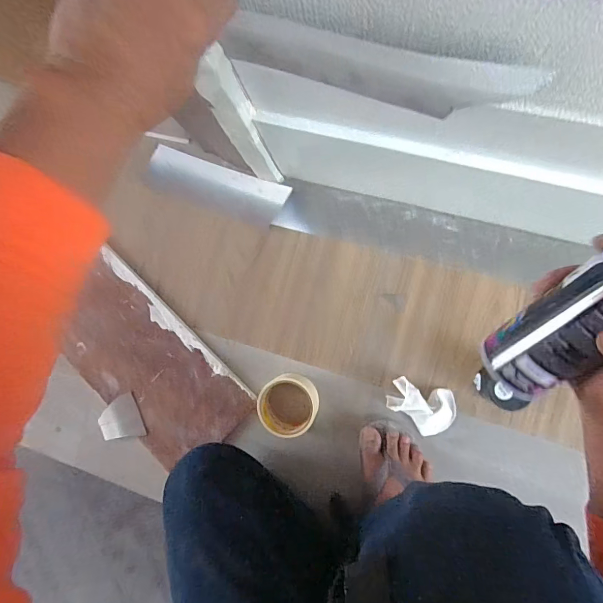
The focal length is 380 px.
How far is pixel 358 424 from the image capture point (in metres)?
0.600

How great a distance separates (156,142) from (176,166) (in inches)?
2.02

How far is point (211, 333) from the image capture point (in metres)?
0.646

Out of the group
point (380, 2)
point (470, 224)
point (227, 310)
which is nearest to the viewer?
point (380, 2)

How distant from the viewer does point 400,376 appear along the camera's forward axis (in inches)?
23.56

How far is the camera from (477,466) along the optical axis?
1.896 ft

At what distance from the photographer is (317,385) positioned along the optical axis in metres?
0.618

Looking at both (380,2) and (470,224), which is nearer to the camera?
(380,2)

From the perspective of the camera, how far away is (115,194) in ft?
2.190

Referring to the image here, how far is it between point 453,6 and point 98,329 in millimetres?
660

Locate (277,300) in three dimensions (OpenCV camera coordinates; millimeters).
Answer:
(-41, -1, 639)

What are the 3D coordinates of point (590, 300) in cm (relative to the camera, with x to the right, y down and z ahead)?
(20.6, -0.1, 26.8)

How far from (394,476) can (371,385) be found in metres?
0.135

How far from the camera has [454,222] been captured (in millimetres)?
589

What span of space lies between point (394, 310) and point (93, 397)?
54.1 centimetres

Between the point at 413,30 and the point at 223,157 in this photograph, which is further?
the point at 223,157

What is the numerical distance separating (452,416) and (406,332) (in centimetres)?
14.4

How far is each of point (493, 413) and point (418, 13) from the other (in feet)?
1.755

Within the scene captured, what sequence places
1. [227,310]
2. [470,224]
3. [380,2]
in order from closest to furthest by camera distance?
[380,2]
[470,224]
[227,310]

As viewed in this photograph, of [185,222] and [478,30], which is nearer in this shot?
[478,30]

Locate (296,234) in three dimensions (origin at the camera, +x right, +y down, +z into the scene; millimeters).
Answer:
(-8, -112, 628)

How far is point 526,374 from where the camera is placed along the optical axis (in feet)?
1.024

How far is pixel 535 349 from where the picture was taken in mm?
301
